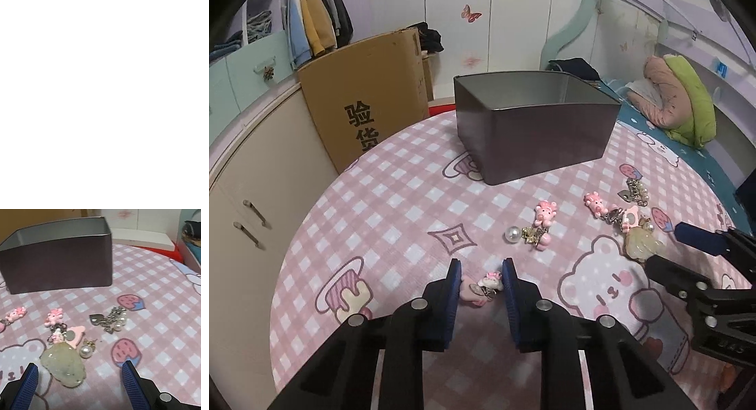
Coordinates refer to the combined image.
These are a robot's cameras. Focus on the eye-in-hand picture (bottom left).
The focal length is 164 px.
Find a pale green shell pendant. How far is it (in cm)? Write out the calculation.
Pixel: (64, 364)
Edges: (53, 376), (77, 352)
Size in pixels = √((77 - 53)² + (376 - 352)²) = 34 px
Real size ≈ 2.9 cm
Distance = focal length · real size / size in pixels = 164 · 2.9 / 34 = 14.0 cm
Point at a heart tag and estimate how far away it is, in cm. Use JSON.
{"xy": [97, 319], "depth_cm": 16.7}
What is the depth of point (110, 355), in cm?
13.9
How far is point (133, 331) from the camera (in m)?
0.152
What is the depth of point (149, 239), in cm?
103.7
